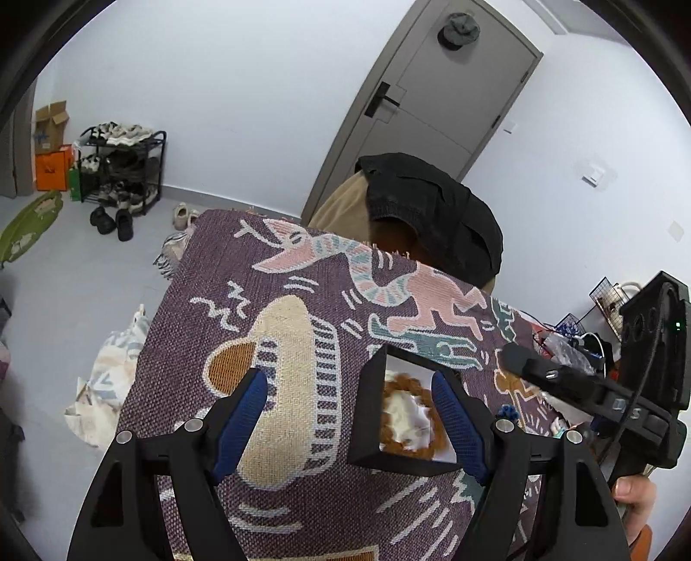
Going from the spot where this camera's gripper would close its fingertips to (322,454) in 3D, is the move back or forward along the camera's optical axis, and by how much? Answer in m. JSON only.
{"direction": "forward", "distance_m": 0.086}

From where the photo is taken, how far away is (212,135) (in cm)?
119.3

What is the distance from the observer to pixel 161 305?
23.1 centimetres

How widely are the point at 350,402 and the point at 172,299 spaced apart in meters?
0.22

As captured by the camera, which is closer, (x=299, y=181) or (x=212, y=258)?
(x=212, y=258)

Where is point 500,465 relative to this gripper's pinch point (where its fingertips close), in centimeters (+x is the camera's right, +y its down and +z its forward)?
(4.3, 1.2, -7.6)

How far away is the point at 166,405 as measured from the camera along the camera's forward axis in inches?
6.87

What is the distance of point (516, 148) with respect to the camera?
1139mm

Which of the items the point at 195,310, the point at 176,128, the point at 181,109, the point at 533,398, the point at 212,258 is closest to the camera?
the point at 195,310

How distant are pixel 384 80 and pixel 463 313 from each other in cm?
136.6

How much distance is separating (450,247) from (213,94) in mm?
1474

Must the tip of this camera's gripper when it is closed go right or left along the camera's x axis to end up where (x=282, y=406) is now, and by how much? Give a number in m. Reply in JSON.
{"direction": "left", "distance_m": 0.062}

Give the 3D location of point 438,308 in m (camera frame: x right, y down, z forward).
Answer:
(0.165, 0.015, 0.464)

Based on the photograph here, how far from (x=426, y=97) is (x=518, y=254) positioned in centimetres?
102.9

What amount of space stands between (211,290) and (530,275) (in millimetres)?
1258

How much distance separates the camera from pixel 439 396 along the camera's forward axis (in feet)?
0.35

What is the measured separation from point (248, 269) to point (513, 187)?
145.9cm

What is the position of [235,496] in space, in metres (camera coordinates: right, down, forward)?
(-0.090, 0.158, 0.156)

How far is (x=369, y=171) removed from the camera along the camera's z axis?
0.57m

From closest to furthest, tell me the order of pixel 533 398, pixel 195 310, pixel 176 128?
pixel 195 310 < pixel 533 398 < pixel 176 128

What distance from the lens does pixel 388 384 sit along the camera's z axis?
270 mm

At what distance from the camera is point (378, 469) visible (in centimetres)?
22.5

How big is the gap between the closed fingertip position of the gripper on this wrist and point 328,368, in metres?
0.16

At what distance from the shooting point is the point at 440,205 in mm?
629

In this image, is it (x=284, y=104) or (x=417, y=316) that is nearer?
(x=417, y=316)

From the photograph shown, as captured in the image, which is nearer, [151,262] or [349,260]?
[349,260]

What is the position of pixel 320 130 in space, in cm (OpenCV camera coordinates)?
(-15.4, -97.4, 130.1)
